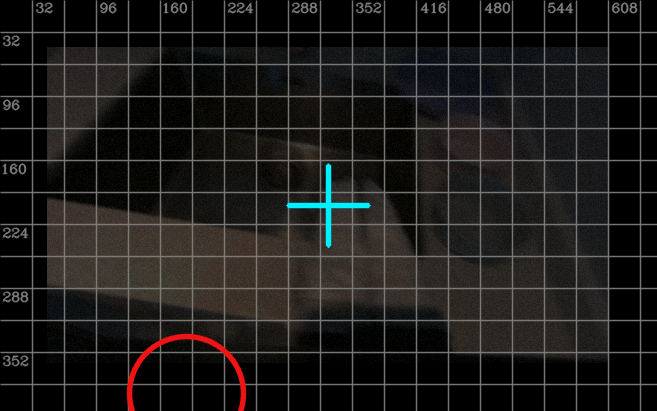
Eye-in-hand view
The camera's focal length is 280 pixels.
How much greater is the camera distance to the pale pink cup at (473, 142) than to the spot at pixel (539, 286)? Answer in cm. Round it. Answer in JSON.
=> {"result_cm": 14}
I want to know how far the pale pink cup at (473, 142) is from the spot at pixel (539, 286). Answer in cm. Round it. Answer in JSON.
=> {"result_cm": 26}
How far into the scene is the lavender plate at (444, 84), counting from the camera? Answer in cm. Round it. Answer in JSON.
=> {"result_cm": 60}
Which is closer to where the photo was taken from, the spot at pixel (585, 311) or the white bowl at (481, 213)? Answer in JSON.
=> {"result": "spot at pixel (585, 311)"}
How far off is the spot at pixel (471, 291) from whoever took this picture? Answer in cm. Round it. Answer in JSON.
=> {"result_cm": 34}
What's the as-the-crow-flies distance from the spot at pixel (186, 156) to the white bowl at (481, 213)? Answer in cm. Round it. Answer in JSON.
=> {"result_cm": 67}
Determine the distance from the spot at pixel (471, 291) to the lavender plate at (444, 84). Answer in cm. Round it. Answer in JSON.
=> {"result_cm": 46}
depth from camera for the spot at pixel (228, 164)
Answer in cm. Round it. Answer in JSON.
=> {"result_cm": 72}
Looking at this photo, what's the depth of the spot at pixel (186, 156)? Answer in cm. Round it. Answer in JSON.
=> {"result_cm": 71}
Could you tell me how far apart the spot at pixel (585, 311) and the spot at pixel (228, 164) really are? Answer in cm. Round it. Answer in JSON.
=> {"result_cm": 71}
